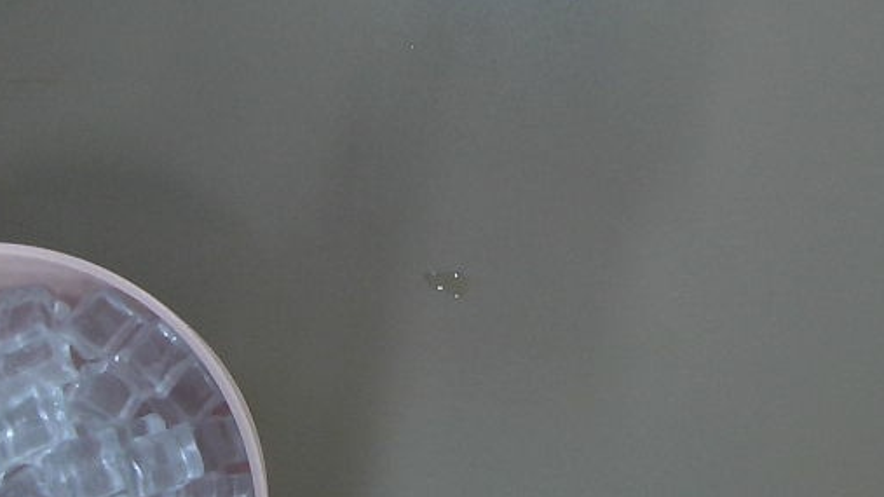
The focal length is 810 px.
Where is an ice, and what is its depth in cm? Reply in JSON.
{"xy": [166, 461], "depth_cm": 31.4}
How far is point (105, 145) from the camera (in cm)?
37.9
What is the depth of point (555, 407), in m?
0.380
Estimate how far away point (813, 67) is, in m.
0.402
